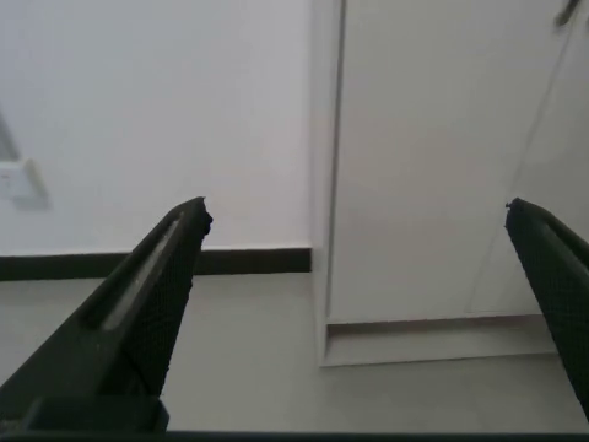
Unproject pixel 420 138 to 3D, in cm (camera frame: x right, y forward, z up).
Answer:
(16.1, 50.1, 10.6)

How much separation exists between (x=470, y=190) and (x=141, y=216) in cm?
68.2

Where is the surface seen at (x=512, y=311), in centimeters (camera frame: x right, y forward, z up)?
(41.4, 71.9, -17.2)

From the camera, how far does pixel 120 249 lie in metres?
0.944

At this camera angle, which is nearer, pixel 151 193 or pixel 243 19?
pixel 243 19

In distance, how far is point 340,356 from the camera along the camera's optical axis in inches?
31.08

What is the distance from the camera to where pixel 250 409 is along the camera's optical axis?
733 mm

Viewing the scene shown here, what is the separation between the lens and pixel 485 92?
47.0 centimetres

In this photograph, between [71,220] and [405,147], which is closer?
[405,147]

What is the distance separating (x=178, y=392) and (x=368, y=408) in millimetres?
359

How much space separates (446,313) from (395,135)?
38.3 cm

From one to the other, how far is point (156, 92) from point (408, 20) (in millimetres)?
502

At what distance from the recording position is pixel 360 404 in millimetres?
733

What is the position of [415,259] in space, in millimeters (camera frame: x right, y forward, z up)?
(193, 623, -62)

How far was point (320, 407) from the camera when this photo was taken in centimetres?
73.3

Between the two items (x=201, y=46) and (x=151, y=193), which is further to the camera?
(x=151, y=193)

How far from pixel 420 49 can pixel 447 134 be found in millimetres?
116

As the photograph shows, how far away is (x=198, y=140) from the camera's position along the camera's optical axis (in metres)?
0.806

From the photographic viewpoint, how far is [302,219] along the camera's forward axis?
916 millimetres

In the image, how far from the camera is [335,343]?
808mm

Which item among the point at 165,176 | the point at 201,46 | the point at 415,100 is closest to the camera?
the point at 415,100

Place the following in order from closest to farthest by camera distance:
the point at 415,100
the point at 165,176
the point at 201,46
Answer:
the point at 415,100
the point at 201,46
the point at 165,176

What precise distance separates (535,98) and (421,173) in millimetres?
167
